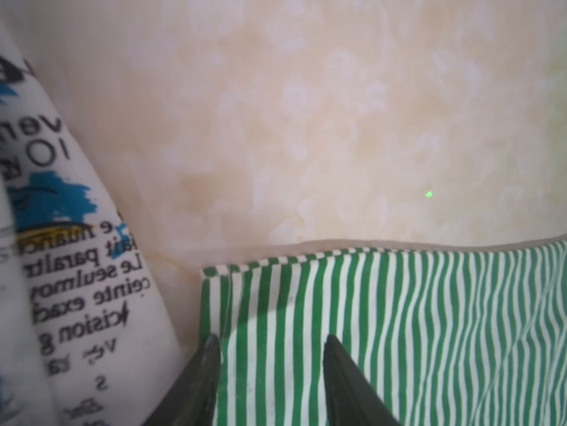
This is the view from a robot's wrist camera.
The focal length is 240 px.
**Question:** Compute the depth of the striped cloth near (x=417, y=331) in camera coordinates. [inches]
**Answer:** 5.8 inches.

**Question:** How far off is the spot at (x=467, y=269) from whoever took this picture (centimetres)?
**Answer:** 15.8 centimetres.

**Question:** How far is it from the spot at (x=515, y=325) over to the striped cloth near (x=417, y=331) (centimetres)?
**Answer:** 9.6 centimetres.

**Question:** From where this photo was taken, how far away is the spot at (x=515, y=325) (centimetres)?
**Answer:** 18.2 centimetres.

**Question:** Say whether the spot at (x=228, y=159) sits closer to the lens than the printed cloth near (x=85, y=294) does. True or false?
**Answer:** False.

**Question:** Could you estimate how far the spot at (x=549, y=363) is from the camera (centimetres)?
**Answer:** 20.1 centimetres.

